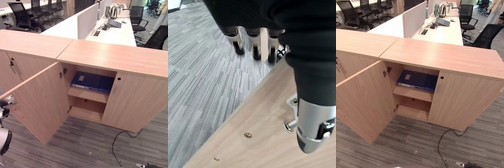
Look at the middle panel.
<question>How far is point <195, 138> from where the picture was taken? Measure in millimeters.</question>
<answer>732 millimeters</answer>
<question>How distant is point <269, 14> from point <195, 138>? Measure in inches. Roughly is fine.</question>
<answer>34 inches</answer>
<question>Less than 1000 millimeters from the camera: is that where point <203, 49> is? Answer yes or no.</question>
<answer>no</answer>
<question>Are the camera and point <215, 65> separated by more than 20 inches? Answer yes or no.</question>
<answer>yes</answer>
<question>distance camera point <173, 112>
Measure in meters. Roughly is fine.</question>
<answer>0.77 meters</answer>
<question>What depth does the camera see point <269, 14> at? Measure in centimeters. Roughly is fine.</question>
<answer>7 centimeters</answer>
